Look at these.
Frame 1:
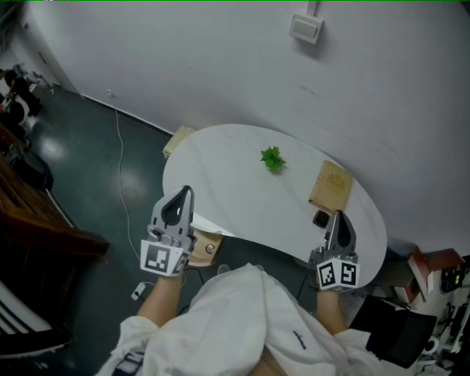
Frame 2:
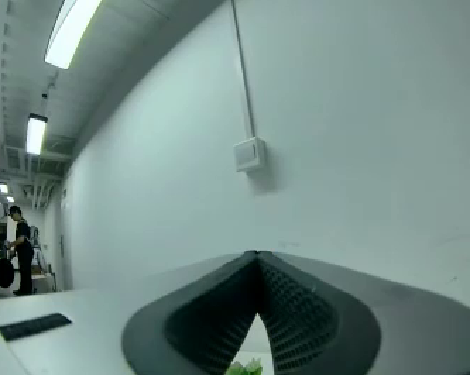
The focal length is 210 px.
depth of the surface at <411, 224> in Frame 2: 369 mm
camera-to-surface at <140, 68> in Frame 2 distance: 1400 mm
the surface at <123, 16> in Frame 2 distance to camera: 1156 mm
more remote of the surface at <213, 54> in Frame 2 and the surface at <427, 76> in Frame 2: the surface at <213, 54> in Frame 2
